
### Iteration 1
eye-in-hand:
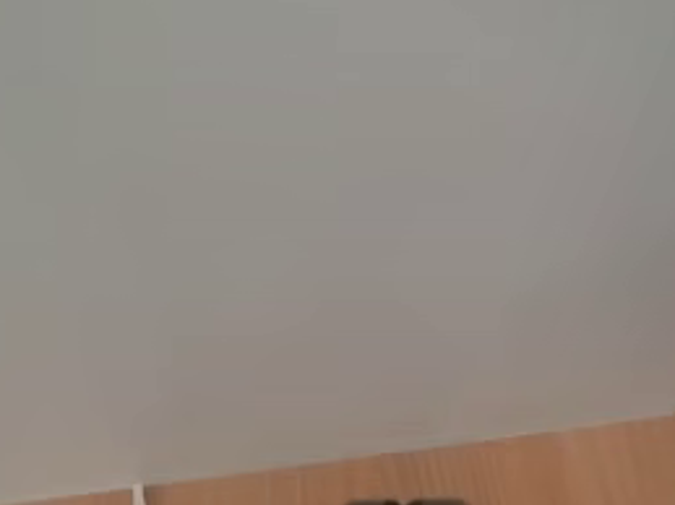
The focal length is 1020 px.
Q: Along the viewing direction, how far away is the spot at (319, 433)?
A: About 47.6 cm.
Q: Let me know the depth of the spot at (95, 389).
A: About 43.1 cm.

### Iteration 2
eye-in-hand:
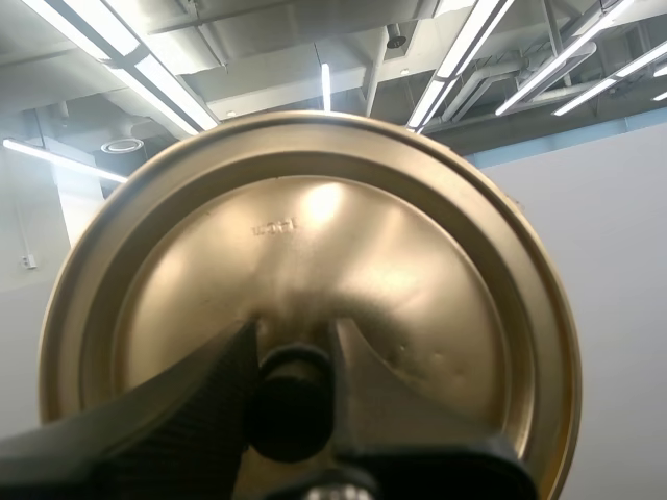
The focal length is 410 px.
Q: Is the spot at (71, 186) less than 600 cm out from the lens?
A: Yep.
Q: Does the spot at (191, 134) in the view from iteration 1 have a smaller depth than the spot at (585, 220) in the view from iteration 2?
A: Yep.

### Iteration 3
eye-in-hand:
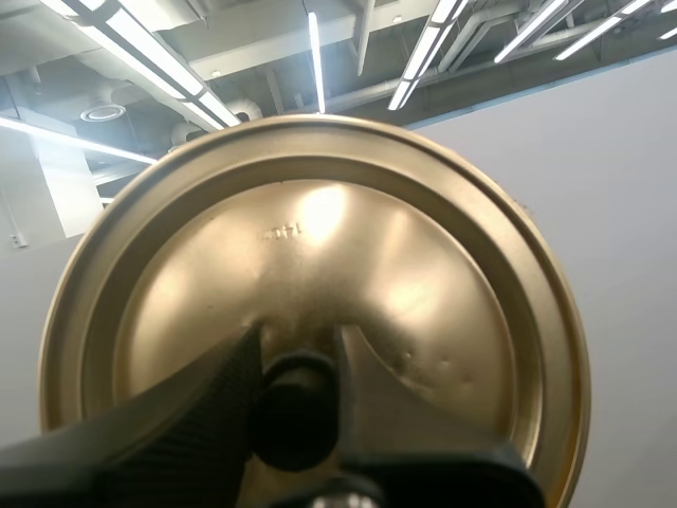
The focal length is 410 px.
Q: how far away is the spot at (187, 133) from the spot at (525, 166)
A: About 417.5 cm.
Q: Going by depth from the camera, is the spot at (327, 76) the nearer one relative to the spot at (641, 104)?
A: Nope.

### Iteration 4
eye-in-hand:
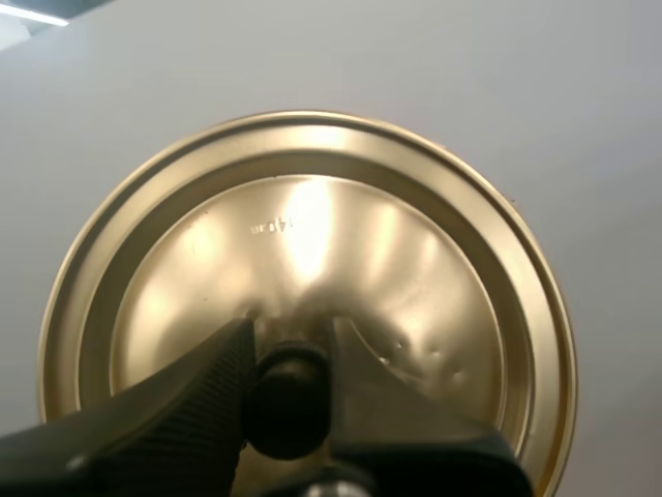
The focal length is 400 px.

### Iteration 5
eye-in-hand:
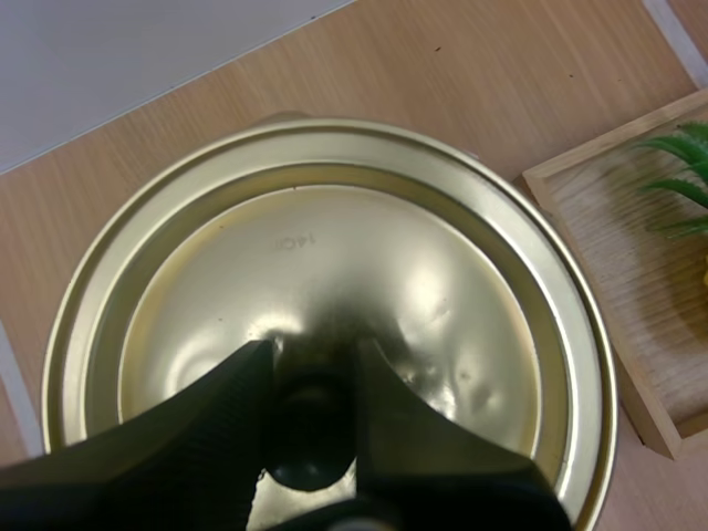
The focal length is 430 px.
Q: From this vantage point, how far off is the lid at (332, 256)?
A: About 14.2 cm.
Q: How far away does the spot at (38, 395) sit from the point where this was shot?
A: About 25.4 cm.
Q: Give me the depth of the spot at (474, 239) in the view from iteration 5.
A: About 14.5 cm.
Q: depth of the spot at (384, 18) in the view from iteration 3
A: About 414.6 cm.
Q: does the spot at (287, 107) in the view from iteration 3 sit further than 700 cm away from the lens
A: Nope.
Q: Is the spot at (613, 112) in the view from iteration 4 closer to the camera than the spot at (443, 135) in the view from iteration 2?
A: Yep.
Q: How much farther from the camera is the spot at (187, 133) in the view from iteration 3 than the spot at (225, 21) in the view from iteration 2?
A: 201.5 cm.
